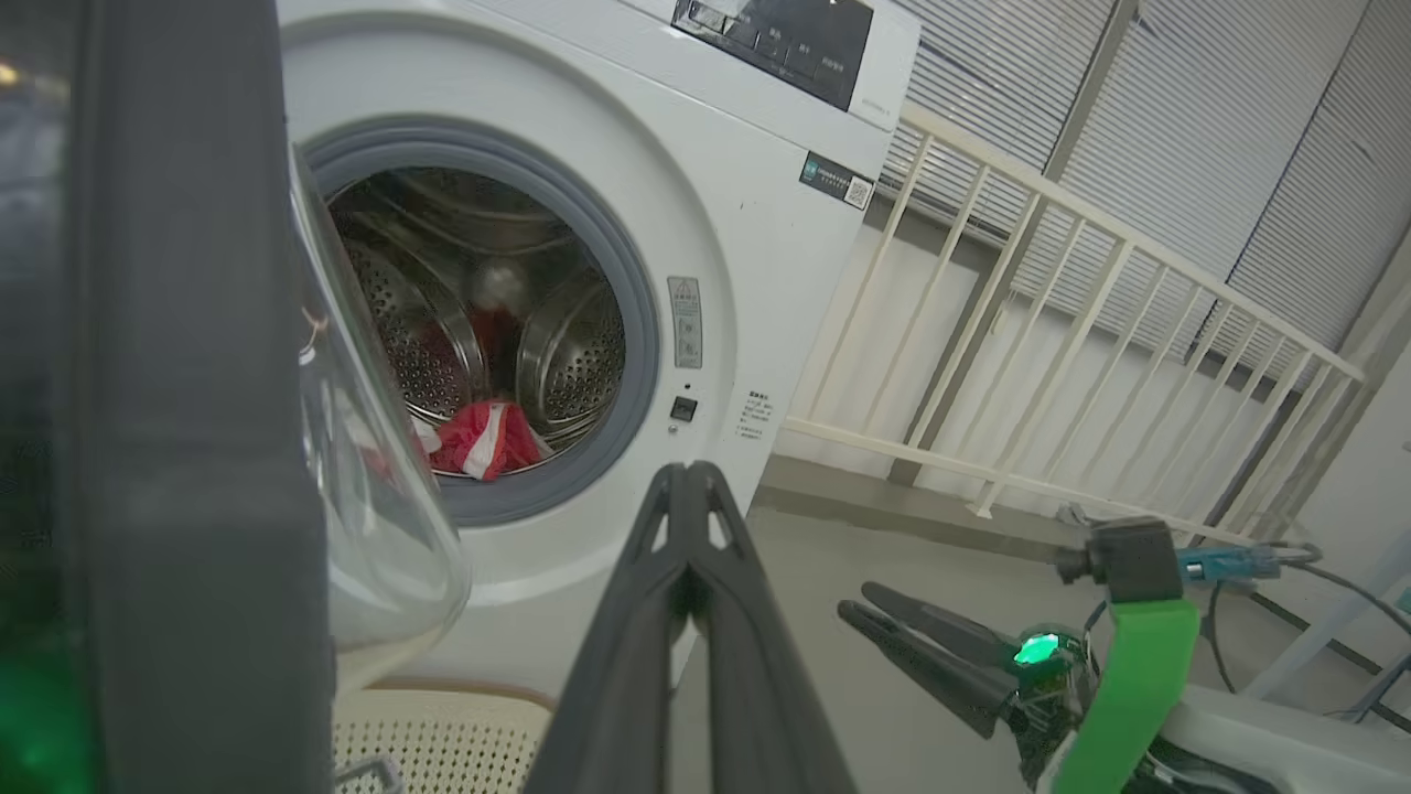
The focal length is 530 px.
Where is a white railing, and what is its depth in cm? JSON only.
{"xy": [1221, 428], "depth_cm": 175.2}
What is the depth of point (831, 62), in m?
0.393
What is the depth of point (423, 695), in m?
0.489
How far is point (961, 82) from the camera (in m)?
1.261
